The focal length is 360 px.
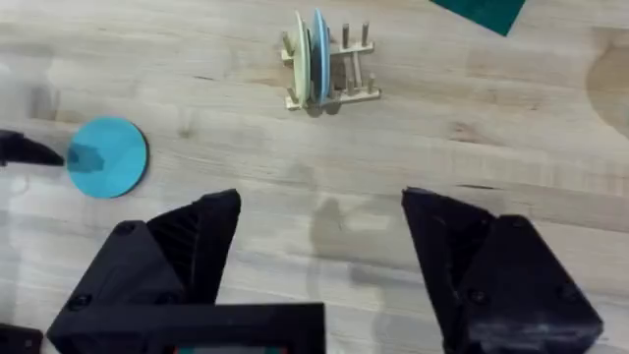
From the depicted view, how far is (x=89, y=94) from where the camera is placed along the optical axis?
1.716 feet

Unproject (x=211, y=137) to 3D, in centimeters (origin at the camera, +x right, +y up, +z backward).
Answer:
(-15.0, 4.9, -50.5)

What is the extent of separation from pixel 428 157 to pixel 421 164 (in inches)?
0.52

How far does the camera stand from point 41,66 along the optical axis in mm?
533

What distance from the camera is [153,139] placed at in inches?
20.07

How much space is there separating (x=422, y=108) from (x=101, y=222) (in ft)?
1.55

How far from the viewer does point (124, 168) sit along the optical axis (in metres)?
0.50

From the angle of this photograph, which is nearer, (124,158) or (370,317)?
(370,317)

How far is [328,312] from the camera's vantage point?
1.544ft

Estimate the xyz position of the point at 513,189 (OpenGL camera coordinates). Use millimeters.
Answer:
(257, -23, -474)

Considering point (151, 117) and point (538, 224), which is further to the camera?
point (151, 117)

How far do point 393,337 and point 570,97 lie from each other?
1.301 feet

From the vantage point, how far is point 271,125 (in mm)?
502

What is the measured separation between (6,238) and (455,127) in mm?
647

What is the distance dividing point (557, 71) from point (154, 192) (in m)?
0.58

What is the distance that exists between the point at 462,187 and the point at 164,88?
43.8 cm

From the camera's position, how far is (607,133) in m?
0.47

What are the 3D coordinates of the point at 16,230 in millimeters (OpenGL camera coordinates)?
(-429, -83, -508)

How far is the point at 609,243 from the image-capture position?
1.507 ft

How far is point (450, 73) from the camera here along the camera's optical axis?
1.625ft

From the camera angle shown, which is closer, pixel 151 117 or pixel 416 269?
pixel 416 269
